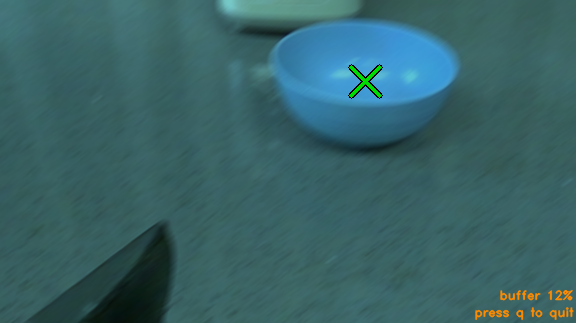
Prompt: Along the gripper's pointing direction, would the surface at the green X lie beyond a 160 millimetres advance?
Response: Yes.

